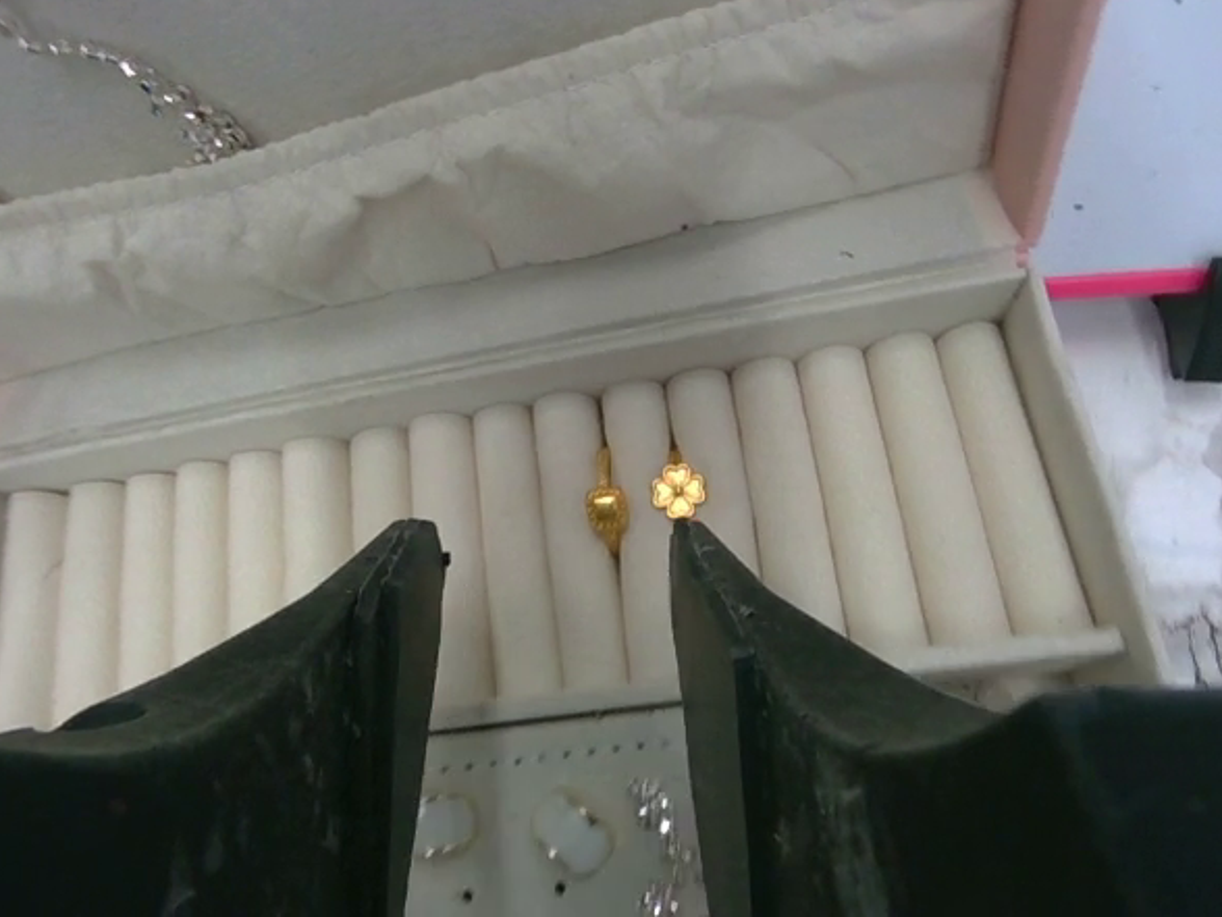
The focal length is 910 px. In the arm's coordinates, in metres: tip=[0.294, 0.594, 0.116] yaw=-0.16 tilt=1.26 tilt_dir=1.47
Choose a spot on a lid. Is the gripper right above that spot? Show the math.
Lid: at (803, 96)
Spot straight below the gripper: (582, 571)
Offset right in the image: about 0.046 m
Offset up in the image: about 0.064 m
Image right, in the arm's axes = (cos(yaw), sin(yaw)) = (cos(-0.16), sin(-0.16)) = (0.987, -0.159)
Image up, in the arm's axes = (-sin(yaw), cos(yaw)) = (0.159, 0.987)
Move = offset right * image right + offset up * image up = 0.046 * (0.987, -0.159) + 0.064 * (0.159, 0.987) = (0.056, 0.056) m
Target = tip + move = (0.294, 0.594) + (0.056, 0.056) = (0.350, 0.650) m
Length of the move = sqrt(0.056^2 + 0.056^2) = 0.079 m
Lined up (within 0.02 m)? 0.079 >= 0.02, so no
